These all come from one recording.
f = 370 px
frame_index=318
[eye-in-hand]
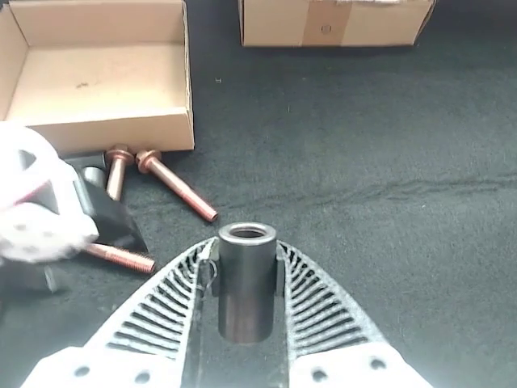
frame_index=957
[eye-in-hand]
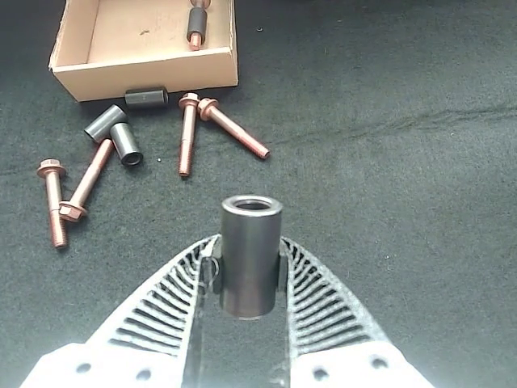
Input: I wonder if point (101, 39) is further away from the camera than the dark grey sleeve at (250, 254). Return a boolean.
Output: true
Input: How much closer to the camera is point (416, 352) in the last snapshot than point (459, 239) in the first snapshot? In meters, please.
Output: 0.036 m
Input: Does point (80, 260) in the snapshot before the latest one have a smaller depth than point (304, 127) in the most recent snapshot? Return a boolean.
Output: true
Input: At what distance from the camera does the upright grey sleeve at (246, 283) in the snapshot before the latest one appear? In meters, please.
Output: 0.118 m
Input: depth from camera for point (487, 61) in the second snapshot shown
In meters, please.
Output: 0.331 m
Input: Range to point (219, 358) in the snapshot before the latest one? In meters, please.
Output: 0.214 m
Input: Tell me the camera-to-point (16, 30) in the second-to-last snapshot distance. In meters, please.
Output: 0.347 m
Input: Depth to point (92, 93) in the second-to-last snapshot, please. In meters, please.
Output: 0.344 m
